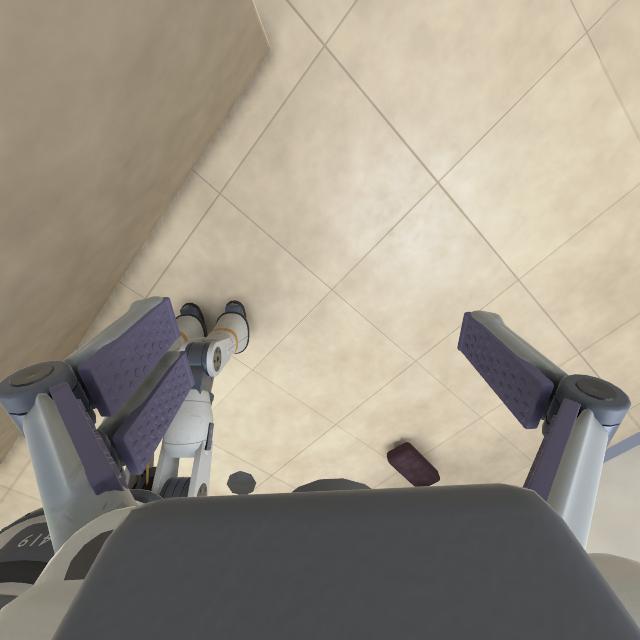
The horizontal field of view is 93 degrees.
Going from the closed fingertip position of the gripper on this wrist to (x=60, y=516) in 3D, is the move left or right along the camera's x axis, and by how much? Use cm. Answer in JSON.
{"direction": "left", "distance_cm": 4.3}

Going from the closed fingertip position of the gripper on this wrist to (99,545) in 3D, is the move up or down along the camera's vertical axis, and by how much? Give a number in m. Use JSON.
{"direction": "down", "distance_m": 0.023}

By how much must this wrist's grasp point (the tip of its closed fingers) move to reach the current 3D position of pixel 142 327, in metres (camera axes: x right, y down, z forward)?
(-0.061, -0.005, -0.029)

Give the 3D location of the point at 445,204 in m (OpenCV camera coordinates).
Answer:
(0.420, -0.386, 1.014)

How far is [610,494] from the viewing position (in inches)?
61.31

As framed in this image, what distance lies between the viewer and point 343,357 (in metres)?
1.29

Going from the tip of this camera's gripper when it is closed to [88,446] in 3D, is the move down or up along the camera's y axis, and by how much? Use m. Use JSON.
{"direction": "down", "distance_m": 0.017}

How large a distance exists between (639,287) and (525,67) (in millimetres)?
936

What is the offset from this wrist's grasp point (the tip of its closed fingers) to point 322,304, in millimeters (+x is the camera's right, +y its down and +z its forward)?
(9, -67, 1042)

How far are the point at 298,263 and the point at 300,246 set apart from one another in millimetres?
62

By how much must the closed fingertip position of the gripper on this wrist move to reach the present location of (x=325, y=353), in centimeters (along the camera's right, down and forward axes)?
(2.2, 13.4, 114.7)

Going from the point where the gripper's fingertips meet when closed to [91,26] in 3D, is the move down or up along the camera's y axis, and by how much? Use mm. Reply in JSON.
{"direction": "up", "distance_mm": 322}

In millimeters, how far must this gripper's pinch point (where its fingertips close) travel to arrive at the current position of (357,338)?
1129

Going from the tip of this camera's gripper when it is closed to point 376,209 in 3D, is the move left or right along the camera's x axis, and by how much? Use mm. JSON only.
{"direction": "right", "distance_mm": 189}

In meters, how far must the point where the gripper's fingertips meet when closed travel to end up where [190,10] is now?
0.58

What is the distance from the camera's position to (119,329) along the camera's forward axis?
0.10 m

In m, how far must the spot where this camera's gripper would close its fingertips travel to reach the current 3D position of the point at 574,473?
0.09

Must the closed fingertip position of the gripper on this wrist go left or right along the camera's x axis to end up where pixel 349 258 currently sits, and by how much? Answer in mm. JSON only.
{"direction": "right", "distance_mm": 106}

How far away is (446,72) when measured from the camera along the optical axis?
851 mm

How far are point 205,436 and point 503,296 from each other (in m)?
1.15
